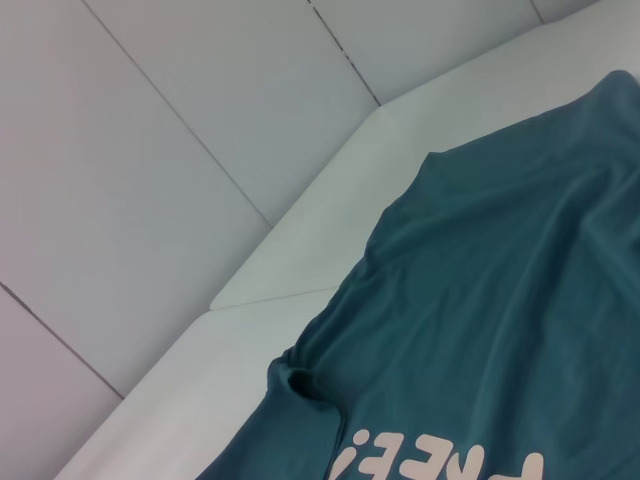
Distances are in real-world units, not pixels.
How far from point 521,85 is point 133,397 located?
0.698 metres

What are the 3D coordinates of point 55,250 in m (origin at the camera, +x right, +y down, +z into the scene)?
(-0.382, 0.015, 0.895)

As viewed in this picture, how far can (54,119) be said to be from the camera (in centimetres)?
90.4

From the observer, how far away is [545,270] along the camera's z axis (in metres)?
0.468

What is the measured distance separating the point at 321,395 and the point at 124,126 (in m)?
0.619

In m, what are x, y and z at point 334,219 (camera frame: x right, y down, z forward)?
(0.022, -0.030, 0.913)

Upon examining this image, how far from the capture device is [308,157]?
1.182 meters

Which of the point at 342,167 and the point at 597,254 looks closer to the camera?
the point at 597,254

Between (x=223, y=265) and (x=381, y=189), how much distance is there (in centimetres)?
33.1

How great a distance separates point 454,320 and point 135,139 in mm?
662

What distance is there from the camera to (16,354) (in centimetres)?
85.4

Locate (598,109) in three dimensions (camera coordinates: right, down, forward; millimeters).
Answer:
(274, -129, 604)

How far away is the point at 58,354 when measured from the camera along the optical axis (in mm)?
888

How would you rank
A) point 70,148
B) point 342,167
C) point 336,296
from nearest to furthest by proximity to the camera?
point 336,296
point 70,148
point 342,167

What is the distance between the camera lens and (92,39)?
0.941 meters

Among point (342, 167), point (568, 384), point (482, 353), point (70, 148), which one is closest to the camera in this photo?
point (568, 384)

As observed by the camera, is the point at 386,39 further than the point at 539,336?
Yes

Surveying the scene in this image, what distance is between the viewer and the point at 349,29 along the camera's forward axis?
1.199 meters

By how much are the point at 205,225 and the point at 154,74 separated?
0.258 m

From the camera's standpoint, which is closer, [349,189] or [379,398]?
[379,398]

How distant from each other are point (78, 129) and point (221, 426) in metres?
0.528

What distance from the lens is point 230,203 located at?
1.072m

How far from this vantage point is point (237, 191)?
108.3cm
